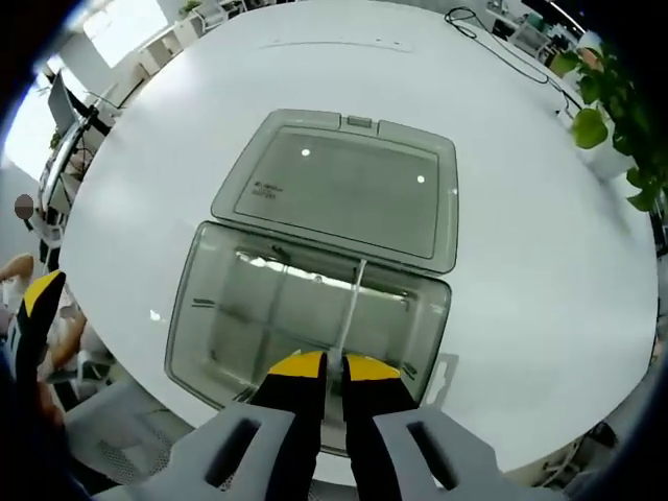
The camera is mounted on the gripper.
Of the spot at [150, 266] and the open box at [193, 308], nearest the camera position is the open box at [193, 308].
Judging by eye, the spot at [319, 332] is 15.1 cm from the camera.
From the lens, the spot at [218, 121] is about 21.4 cm away.
Of the two, the spot at [351, 381] and the spot at [180, 180], the one nearest the camera is the spot at [351, 381].
The camera sees the spot at [425, 208] at a depth of 13.9 cm.
From the viewpoint of this photo, the spot at [482, 301] is 14.7 cm away.
